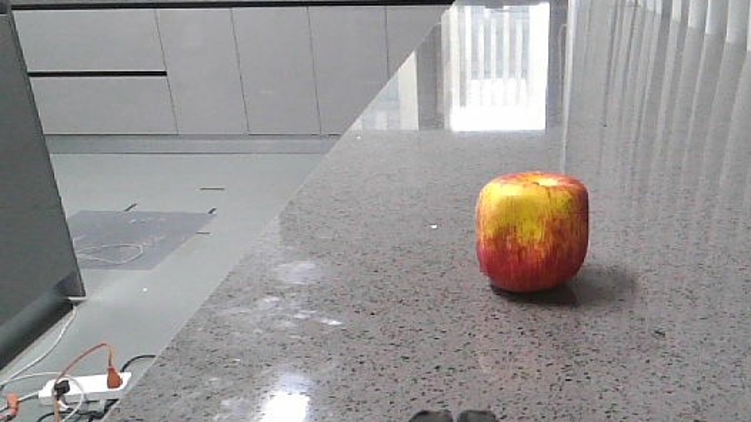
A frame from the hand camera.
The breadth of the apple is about 65 mm.
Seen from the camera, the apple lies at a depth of 391 mm.
